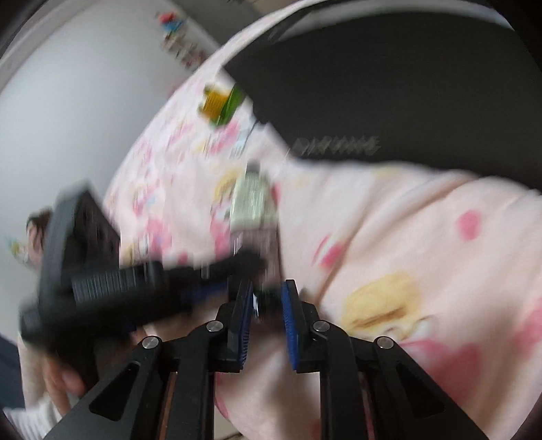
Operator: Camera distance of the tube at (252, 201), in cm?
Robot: 18.1cm.
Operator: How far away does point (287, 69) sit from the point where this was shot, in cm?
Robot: 10.2cm.
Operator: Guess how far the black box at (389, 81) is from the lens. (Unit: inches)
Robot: 3.1in.
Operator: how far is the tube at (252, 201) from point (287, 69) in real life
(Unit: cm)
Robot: 11.1cm.
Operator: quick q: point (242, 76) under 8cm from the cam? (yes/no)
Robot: No.
